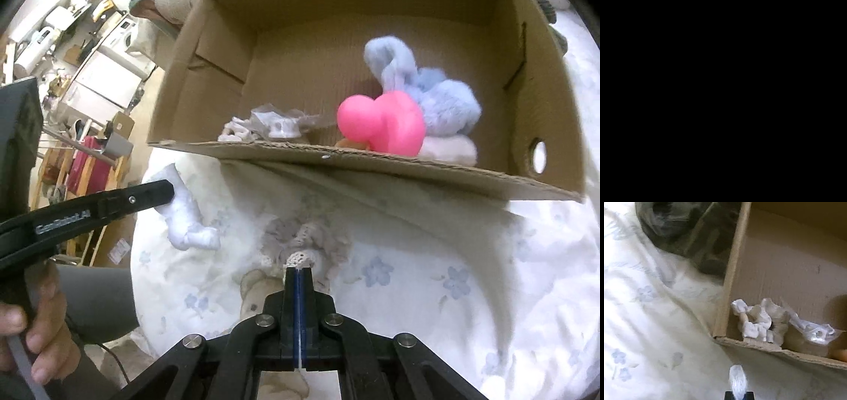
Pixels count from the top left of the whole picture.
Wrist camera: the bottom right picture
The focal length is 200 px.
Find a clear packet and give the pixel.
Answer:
(815, 329)

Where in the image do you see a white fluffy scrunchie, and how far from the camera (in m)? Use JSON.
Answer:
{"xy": [737, 381], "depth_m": 0.114}

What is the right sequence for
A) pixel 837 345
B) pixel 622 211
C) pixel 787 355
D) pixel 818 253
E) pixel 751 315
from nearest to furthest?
pixel 787 355 < pixel 751 315 < pixel 837 345 < pixel 818 253 < pixel 622 211

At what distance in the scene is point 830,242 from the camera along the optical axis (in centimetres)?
24.4

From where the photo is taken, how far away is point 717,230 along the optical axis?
0.220 metres

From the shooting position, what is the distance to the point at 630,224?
24.9 cm

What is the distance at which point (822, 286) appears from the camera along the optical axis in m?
0.228

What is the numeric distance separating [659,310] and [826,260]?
214 millimetres

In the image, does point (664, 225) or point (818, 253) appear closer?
point (664, 225)

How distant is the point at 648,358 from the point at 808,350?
15.6 centimetres

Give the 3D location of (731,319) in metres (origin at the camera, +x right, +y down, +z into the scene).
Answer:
(0.006, 0.018, 0.203)

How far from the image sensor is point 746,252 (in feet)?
0.753

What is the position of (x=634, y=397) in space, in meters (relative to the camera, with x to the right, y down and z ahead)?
(-0.090, 0.088, 0.160)

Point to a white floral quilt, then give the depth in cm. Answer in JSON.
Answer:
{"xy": [627, 331], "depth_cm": 18.6}

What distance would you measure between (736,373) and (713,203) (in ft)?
0.629

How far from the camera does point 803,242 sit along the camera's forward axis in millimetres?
239

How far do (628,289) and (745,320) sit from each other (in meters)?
0.134

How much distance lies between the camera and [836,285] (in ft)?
0.757

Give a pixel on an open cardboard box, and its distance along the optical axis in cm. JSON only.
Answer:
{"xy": [837, 260], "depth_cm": 23.9}

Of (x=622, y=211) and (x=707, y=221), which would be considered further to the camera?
(x=622, y=211)

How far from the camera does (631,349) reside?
17.9cm

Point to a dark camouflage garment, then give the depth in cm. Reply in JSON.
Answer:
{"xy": [692, 215], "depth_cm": 21.1}
